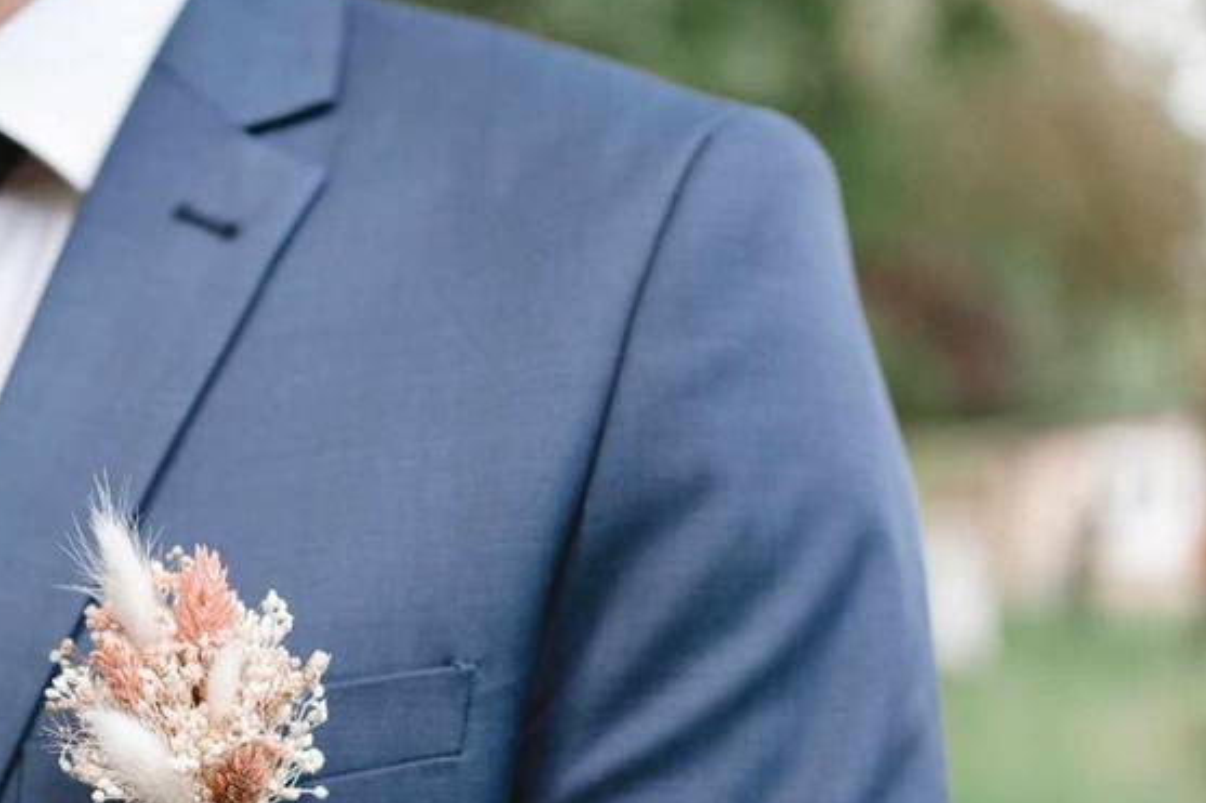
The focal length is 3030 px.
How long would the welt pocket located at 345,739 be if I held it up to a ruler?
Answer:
10.6 cm
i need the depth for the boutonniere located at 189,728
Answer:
66.0 cm
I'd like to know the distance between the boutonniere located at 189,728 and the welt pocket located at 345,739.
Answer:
4.8 cm
